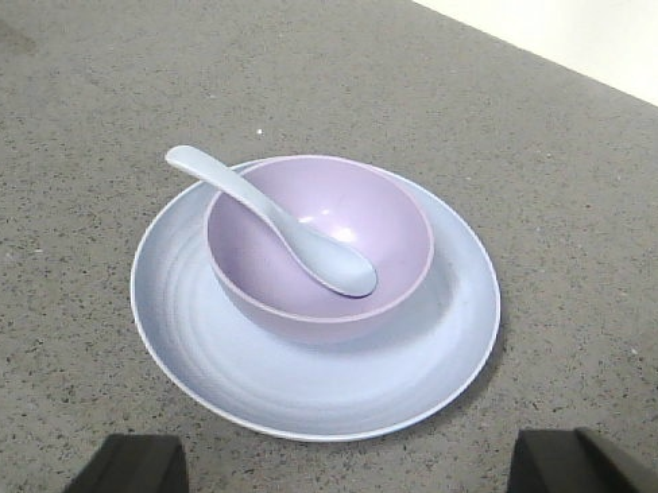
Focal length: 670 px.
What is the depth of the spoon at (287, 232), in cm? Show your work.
Physical size ~ 14.9 cm
Edges: (167, 152), (372, 289)
Size in the image = sqrt((372 - 167)**2 + (289 - 152)**2) = 247 px
Distance = focal length * physical size / size in the image = 670 * 14.9 / 247 = 40.4 cm
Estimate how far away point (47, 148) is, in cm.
50.3
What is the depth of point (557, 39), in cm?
63.0
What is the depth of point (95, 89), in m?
0.56
